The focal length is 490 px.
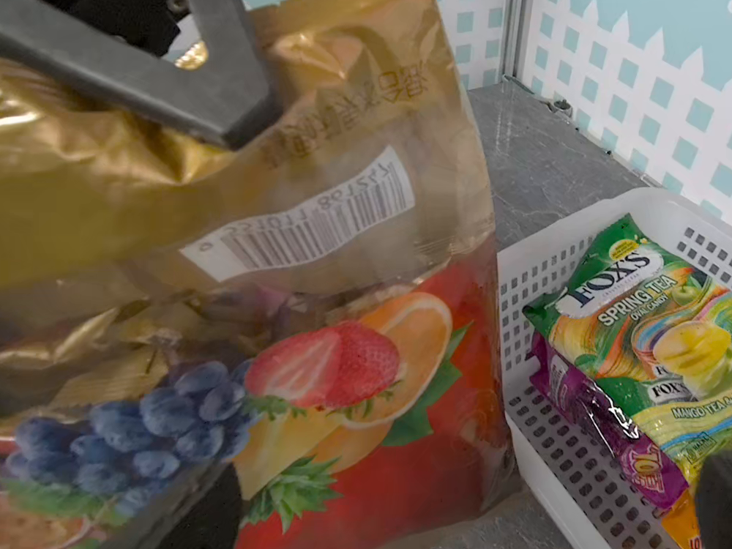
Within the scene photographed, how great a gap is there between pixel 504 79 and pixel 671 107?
322 mm

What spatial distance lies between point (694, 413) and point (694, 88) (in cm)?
41.9

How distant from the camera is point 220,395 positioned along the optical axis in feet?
0.53

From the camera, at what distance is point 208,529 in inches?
3.94

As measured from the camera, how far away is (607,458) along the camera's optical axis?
1.171 ft

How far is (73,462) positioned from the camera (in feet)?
0.54

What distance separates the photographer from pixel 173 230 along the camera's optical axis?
0.411 ft

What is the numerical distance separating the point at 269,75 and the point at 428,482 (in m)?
0.20

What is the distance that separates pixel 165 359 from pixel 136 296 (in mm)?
22

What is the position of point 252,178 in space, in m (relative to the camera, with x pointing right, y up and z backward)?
(-0.026, 0.022, -0.124)

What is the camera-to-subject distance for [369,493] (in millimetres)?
233

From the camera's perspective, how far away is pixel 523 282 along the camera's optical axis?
1.202 feet

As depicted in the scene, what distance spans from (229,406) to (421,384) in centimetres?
6.9

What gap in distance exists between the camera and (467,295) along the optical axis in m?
0.18

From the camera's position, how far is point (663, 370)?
11.49 inches

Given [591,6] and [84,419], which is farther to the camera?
[591,6]

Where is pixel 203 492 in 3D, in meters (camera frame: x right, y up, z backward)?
(-0.026, -0.034, -0.097)

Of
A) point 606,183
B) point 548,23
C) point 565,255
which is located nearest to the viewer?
point 565,255

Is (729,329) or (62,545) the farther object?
(729,329)

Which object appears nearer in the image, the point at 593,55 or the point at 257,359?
the point at 257,359

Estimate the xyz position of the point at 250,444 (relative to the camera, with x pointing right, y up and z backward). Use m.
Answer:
(-0.035, -0.051, -0.179)

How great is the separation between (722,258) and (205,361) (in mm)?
394

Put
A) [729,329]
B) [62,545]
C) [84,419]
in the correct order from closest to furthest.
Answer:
[84,419] → [62,545] → [729,329]
